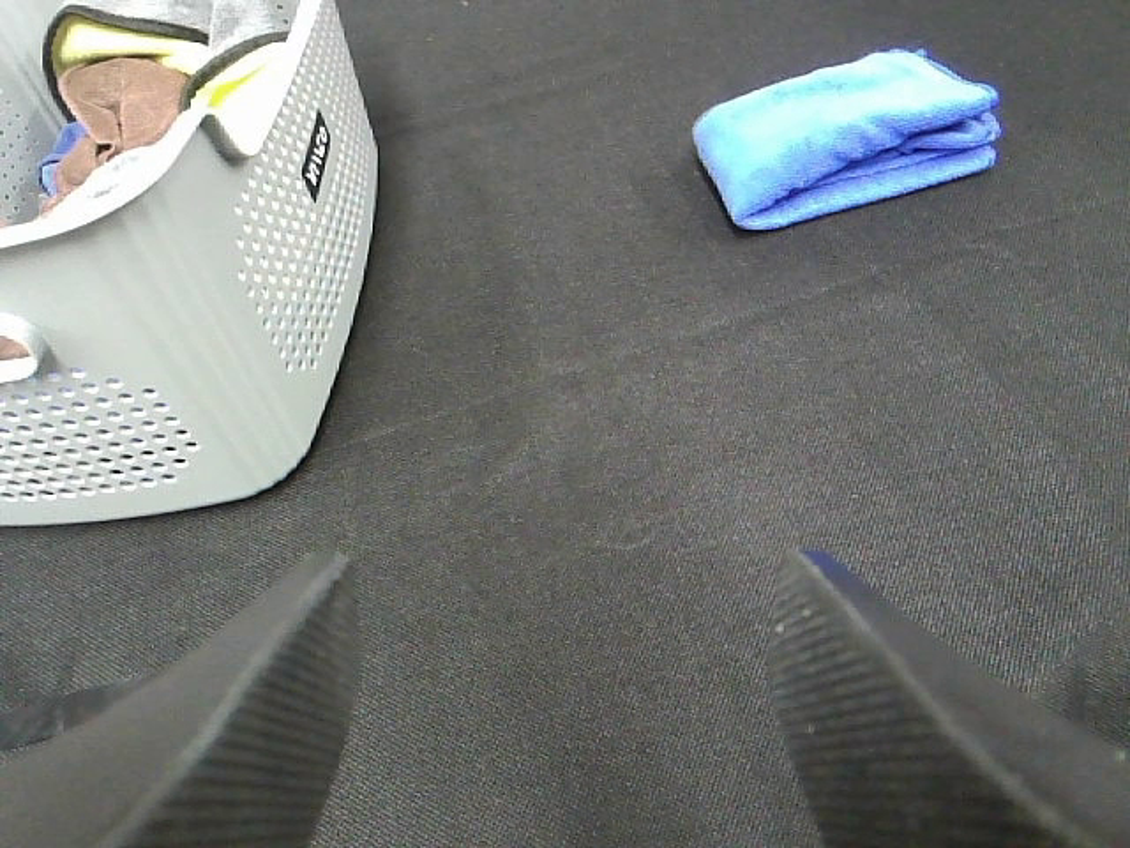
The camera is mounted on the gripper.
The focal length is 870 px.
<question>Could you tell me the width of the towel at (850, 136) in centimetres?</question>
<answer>around 8.6 cm</answer>
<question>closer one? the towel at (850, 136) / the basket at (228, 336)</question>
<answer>the basket</answer>
